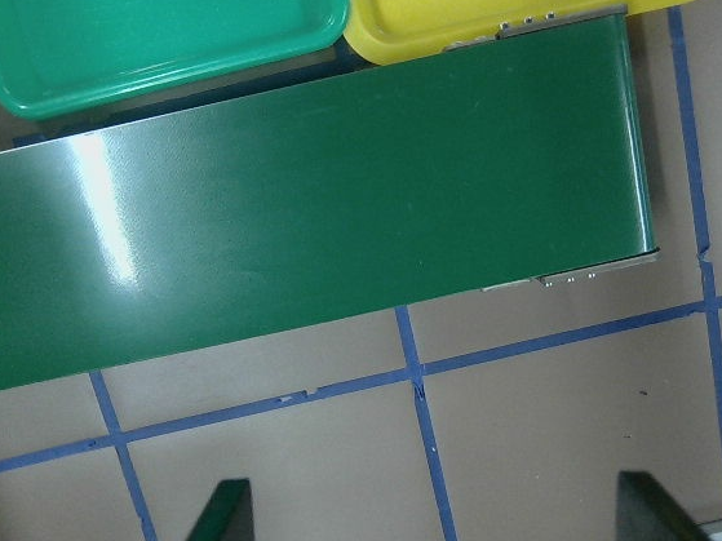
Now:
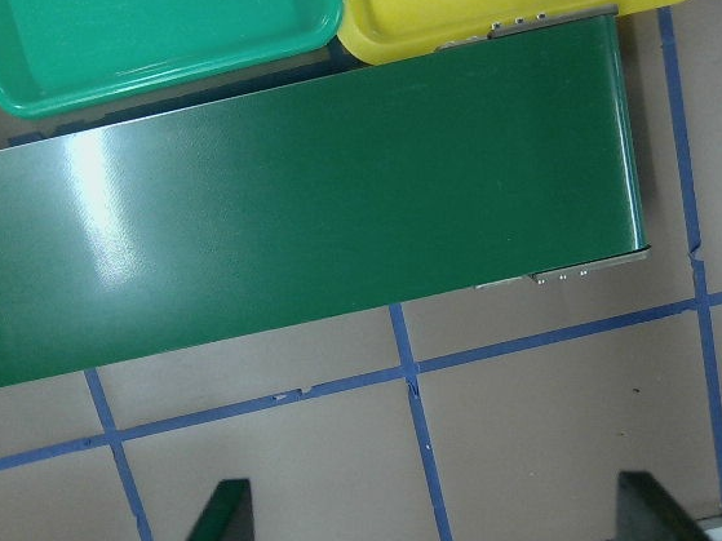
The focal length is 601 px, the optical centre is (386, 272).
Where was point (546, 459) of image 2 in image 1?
[553, 461]
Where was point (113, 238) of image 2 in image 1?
[116, 240]
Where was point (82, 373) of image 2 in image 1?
[86, 375]
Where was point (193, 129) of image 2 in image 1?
[196, 130]
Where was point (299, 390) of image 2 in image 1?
[304, 392]
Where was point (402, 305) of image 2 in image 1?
[408, 307]
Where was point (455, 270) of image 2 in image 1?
[462, 272]
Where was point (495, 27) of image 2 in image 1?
[503, 27]
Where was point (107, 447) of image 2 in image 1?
[112, 448]
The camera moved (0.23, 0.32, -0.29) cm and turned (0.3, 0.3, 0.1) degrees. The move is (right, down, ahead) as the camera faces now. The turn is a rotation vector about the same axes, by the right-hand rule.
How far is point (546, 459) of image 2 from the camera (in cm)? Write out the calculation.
Match in image 1: (553, 461)
Lens distortion: small
Corrected for the turn = (553, 461) rotated by (-0.3, -0.3, -0.1) degrees = (550, 464)
Shift in y = 464 - 459 = 5 px, too small to triangulate
Depth by eye ~ 49.7 cm
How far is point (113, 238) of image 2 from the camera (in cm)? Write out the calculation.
Match in image 1: (116, 240)
Lens distortion: small
Corrected for the turn = (116, 240) rotated by (-0.3, -0.3, -0.1) degrees = (112, 244)
Shift in y = 244 - 238 = 6 px, too small to triangulate
Depth by eye ~ 38.4 cm
